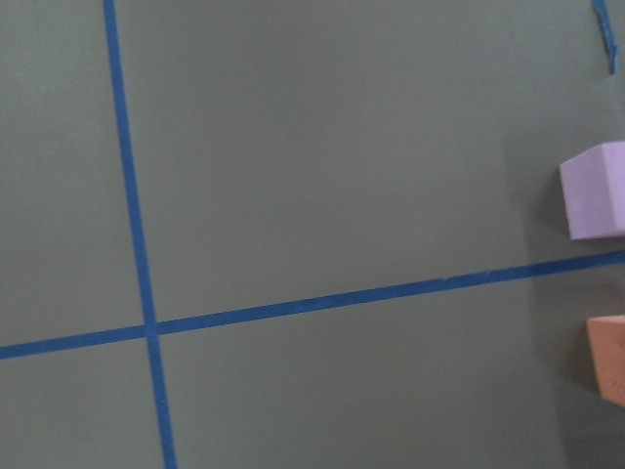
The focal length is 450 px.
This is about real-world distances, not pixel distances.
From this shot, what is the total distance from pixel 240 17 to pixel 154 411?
329 mm

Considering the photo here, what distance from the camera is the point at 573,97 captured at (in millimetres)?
361

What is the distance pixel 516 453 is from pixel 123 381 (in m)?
0.307

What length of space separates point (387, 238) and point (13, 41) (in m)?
0.359

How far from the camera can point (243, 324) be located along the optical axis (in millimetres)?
358

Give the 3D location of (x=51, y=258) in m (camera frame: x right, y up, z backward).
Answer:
(-0.213, -0.018, -0.369)

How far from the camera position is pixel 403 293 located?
35.5 cm

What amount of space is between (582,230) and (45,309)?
0.422 m

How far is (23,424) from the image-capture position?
1.181 ft

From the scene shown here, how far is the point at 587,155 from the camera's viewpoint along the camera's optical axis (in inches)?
12.53

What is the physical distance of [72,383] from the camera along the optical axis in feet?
1.184

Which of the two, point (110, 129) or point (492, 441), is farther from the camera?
point (110, 129)

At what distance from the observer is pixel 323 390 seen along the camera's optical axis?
35.1cm

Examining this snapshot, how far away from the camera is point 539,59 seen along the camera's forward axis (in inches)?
14.38

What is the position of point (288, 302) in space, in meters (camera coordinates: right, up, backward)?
(-0.019, -0.052, -0.358)

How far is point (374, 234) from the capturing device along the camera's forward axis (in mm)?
360

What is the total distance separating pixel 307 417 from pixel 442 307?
13.5cm

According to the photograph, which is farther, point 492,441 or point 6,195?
point 6,195

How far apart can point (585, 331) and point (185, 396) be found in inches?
12.32

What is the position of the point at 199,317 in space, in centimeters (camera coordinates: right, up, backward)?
(-9.0, -6.4, -36.1)
